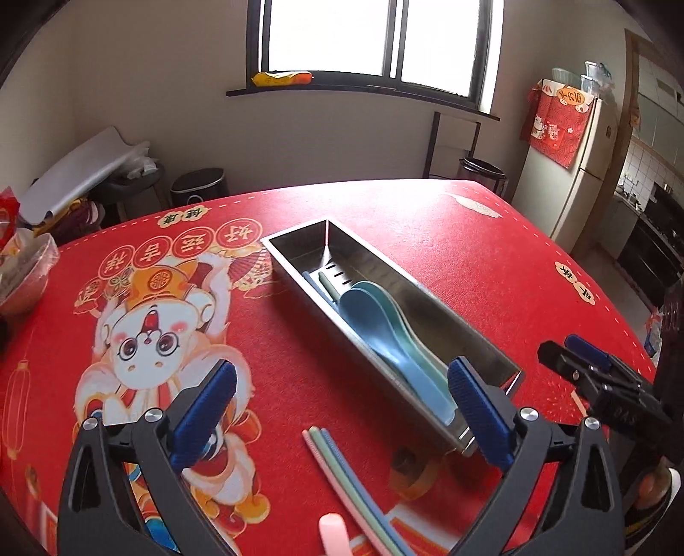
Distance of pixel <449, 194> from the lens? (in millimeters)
Around 525 mm.
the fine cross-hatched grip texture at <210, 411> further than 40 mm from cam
Yes
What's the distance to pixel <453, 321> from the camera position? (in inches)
It's roughly 8.7 in from the lens.
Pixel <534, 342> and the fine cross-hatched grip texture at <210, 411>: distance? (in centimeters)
About 32.6 cm.
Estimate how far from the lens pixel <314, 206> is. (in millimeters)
It's about 436 mm away.
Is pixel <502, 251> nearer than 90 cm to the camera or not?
Yes
